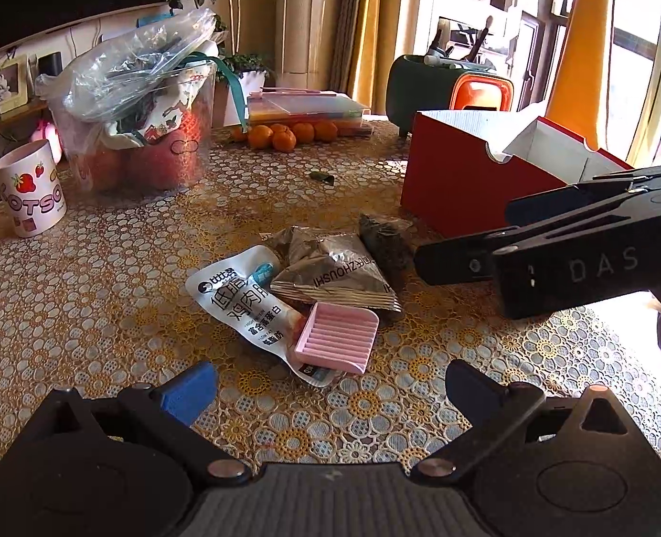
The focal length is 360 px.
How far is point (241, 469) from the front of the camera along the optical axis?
0.058m

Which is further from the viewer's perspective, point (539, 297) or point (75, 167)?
point (75, 167)

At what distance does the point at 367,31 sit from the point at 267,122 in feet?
4.201

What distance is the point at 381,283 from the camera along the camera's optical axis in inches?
9.99

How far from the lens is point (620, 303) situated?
0.290 meters

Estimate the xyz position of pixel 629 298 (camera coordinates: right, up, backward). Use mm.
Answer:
(338, -31, -298)

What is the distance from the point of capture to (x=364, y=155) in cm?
51.1

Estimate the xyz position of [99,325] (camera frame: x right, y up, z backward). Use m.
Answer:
(-0.177, -0.042, -0.231)

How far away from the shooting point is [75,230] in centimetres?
32.6

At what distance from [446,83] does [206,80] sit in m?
0.331

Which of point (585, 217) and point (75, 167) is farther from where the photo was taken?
point (75, 167)

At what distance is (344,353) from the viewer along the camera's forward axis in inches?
8.29

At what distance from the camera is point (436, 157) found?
1.066ft

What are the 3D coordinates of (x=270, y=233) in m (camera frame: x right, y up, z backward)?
(-0.057, 0.033, -0.336)

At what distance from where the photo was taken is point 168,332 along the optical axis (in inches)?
9.20

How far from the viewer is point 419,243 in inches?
13.38

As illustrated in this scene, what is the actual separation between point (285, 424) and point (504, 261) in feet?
0.498

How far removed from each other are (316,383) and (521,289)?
140mm

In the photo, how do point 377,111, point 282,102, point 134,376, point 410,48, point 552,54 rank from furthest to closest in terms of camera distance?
point 552,54
point 377,111
point 410,48
point 282,102
point 134,376

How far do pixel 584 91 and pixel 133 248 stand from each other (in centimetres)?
92.1

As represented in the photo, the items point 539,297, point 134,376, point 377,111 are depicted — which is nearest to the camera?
point 539,297

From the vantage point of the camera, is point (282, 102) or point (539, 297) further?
point (282, 102)

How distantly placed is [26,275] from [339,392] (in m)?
0.324
